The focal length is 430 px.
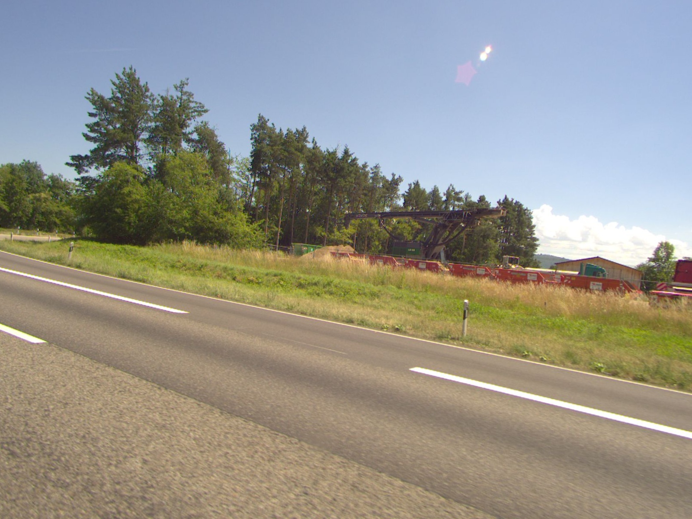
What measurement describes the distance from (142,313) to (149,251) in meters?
27.4

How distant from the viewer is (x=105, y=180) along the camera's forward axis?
138 ft

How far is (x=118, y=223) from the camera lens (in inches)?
1664

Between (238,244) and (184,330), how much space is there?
112 feet

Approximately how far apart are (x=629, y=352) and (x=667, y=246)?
274 ft

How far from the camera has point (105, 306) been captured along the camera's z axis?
32.1 ft

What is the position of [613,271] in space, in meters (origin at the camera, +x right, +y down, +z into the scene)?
(37.06, 1.57, 58.45)

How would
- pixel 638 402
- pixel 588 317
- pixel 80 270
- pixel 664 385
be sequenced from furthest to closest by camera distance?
pixel 80 270 > pixel 588 317 > pixel 664 385 > pixel 638 402

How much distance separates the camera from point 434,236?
150 ft

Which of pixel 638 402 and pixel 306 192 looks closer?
pixel 638 402

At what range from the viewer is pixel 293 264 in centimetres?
2541

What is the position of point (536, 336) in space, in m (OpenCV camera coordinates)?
(6.11, 2.38, 13.55)

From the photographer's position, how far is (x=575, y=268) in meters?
61.2

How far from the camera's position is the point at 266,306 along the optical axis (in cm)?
1393

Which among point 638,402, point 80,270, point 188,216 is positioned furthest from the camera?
point 188,216

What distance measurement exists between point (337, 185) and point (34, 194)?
5326 cm

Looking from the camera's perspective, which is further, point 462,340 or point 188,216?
point 188,216

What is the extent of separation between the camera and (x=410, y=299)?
1861 cm

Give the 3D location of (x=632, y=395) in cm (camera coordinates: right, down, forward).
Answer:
(489, 225, 716)

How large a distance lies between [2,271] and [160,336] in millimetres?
11097

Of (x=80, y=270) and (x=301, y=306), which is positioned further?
(x=80, y=270)

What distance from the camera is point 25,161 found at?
77870mm

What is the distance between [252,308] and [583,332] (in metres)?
11.0
